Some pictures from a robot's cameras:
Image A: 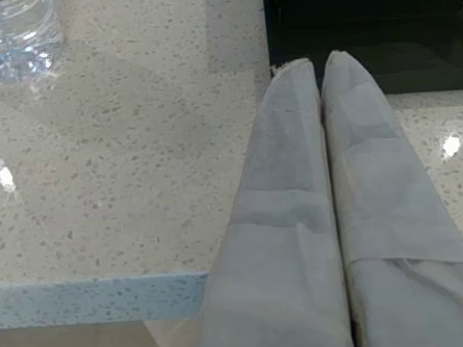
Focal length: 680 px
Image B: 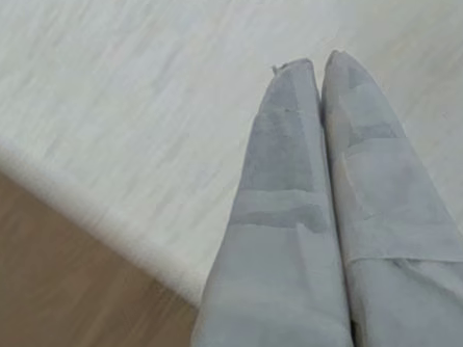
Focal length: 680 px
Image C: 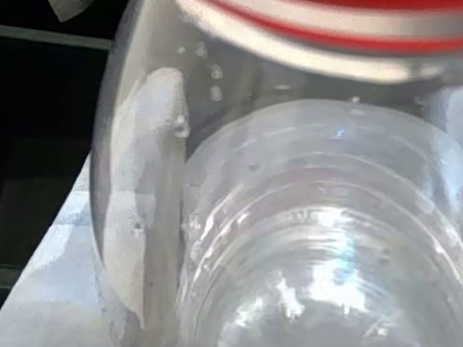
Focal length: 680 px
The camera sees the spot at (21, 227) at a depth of 11 inches.
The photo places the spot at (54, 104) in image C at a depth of 10 inches.
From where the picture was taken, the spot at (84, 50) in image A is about 17 inches away.
